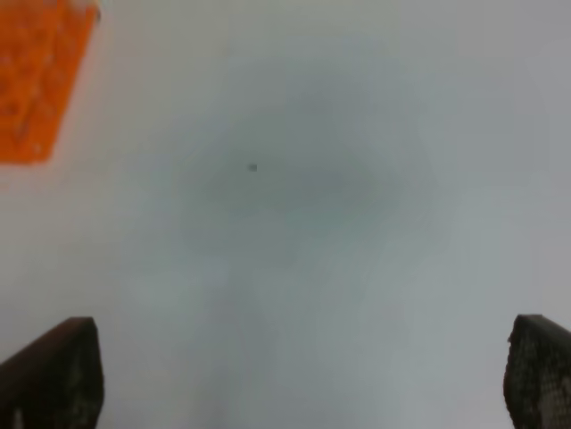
1. Say which is nearer to the lens: the spot at [171, 80] or the spot at [396, 383].
It looks like the spot at [396, 383] is nearer.
2. the spot at [121, 39] further than 0.2 m from cam
Yes or no?
Yes
3. camera-to-spot at [464, 77] minus camera-to-rack at [40, 75]?
Around 0.068 m, I think.
4. I want to know how far the white table at [357, 224] is from the camera.
I'd say 0.397 m.
5. For this image, determine the depth of the spot at [487, 314].
That's 0.368 m.
6. Tell me how far into the scene the spot at [142, 81] sits, measured from the camera.
About 0.452 m from the camera.
7. From this vantage point, how far off is the spot at [442, 341]?
Estimated at 0.359 m.
8. Please estimate how far the spot at [487, 314] lies from the white table at [357, 224].
I get 0.106 m.
